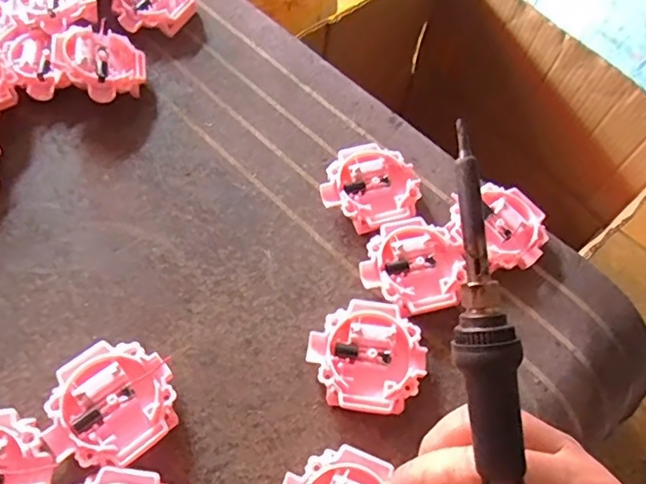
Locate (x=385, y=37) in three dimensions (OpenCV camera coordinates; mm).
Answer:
(100, -327, 882)

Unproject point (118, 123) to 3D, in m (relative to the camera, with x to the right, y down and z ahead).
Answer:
(-0.125, -0.072, 0.337)

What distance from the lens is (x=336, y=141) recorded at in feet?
1.118

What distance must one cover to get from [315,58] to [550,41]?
0.436 meters

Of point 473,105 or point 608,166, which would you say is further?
point 473,105

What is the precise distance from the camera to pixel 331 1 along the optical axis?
86.9 centimetres

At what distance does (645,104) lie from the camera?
0.634 meters

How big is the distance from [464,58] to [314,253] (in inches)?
24.03

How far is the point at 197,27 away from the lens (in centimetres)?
38.4

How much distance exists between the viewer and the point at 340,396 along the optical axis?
251 mm

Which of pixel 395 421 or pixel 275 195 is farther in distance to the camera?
pixel 275 195

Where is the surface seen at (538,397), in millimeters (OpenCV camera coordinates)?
(106, 76, 271)

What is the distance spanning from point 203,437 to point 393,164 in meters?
0.177

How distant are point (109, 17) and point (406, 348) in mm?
289

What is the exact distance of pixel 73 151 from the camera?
1.061 feet

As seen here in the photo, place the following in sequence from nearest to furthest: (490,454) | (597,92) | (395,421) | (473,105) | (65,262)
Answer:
(490,454), (395,421), (65,262), (597,92), (473,105)

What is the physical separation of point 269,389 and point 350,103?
0.630 ft

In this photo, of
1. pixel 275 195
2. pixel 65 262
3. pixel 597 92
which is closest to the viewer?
pixel 65 262

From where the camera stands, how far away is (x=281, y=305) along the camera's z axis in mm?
285

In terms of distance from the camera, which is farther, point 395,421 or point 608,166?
point 608,166

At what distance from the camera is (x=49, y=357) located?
0.859ft

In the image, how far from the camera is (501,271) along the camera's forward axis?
0.295 metres

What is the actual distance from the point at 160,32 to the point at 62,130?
97 millimetres
